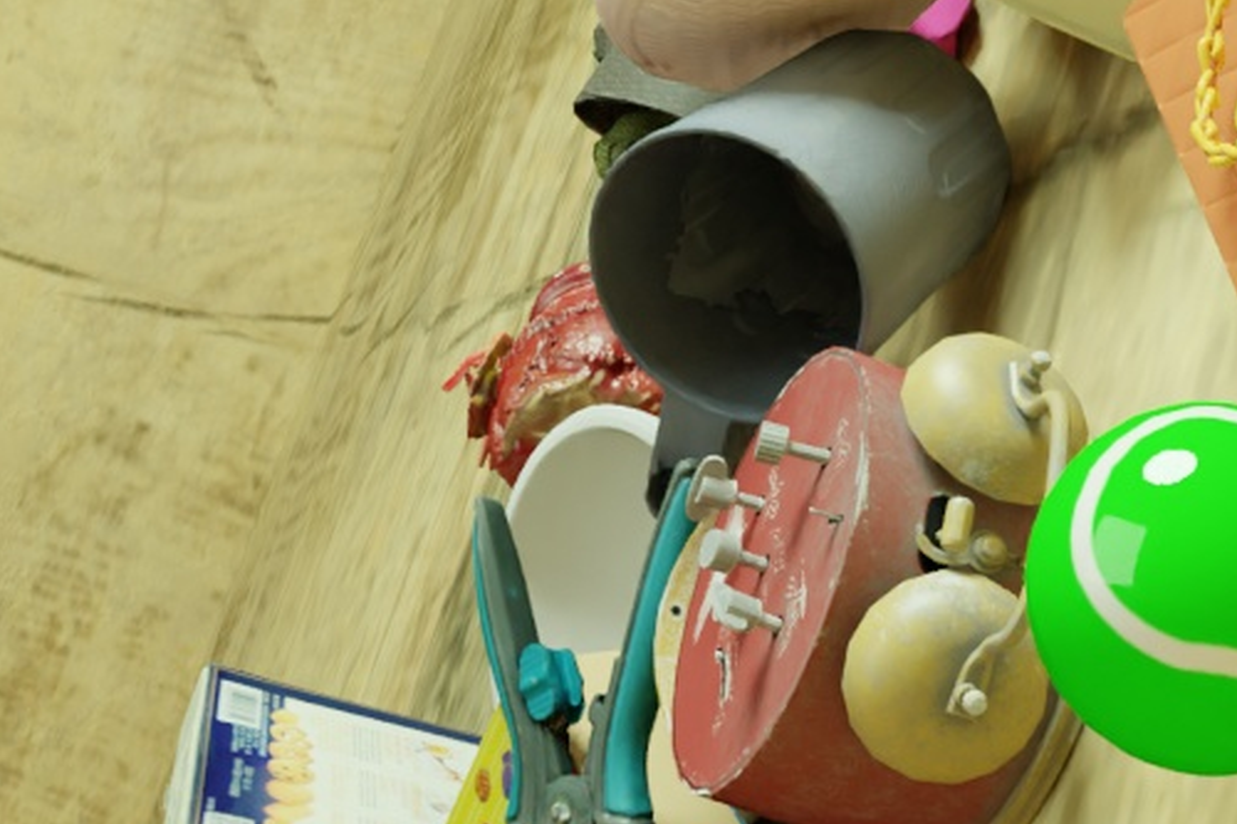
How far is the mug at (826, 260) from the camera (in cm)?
64.1
